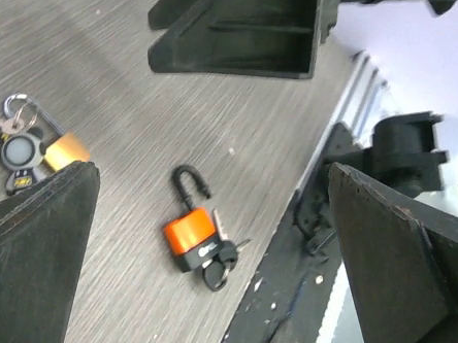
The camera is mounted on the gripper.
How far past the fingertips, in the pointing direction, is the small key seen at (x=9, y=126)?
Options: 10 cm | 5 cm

10 cm

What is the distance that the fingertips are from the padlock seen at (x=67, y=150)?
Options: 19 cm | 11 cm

19 cm

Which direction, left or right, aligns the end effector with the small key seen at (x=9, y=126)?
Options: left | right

left

